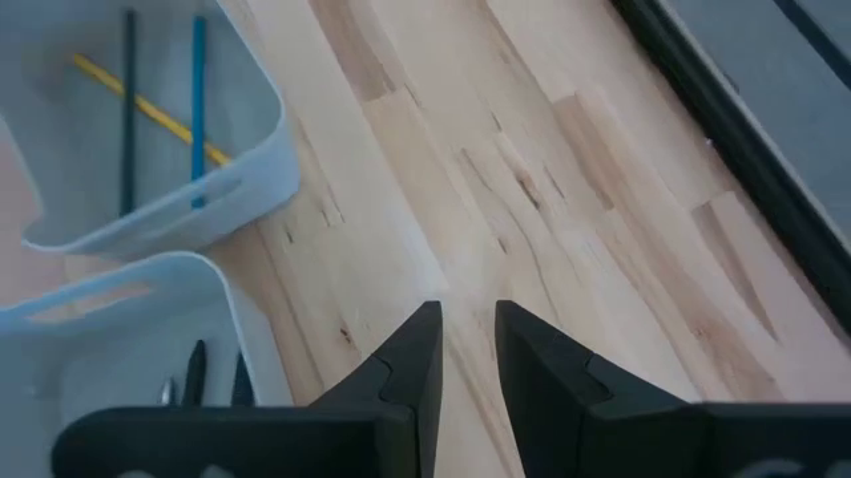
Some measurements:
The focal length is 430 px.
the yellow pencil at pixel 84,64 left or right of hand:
left
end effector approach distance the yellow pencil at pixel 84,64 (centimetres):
23.7
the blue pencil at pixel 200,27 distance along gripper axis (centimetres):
26.1
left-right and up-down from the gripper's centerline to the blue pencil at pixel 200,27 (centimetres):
18.2 left; 9.5 up
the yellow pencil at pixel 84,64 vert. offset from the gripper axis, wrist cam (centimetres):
6.8 up
